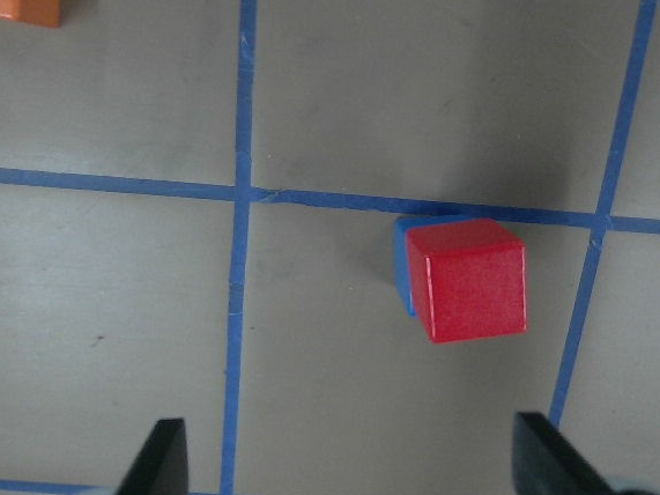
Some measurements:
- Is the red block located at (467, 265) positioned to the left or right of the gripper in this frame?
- For the red block located at (467, 265), it's right.
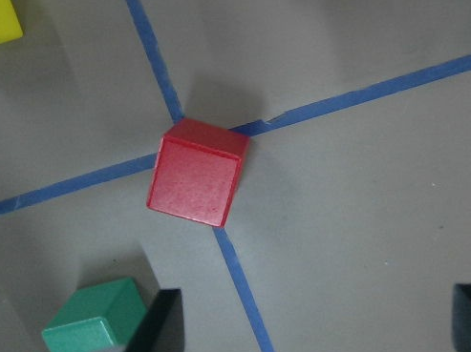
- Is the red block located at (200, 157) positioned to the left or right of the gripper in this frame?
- For the red block located at (200, 157), it's left.
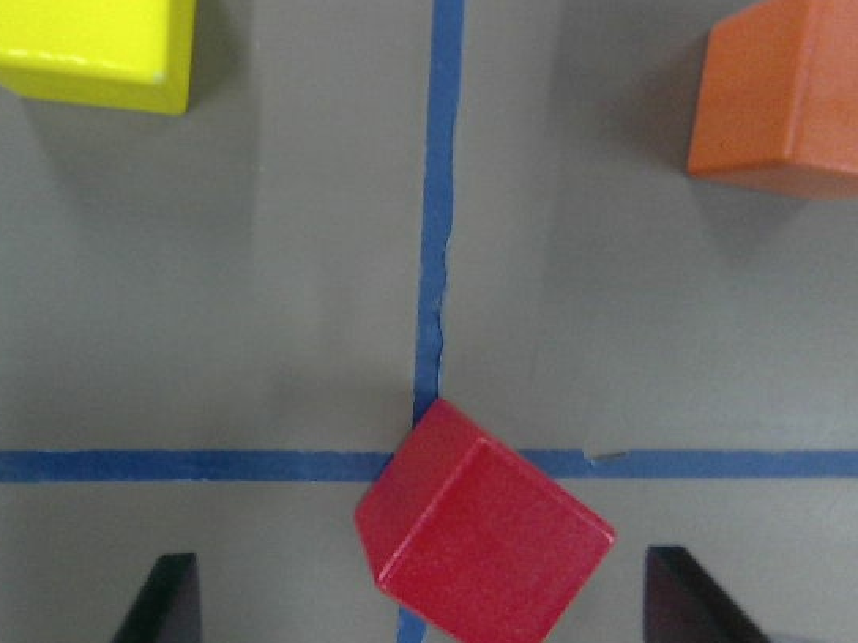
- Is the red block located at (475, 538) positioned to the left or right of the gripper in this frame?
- For the red block located at (475, 538), it's right.
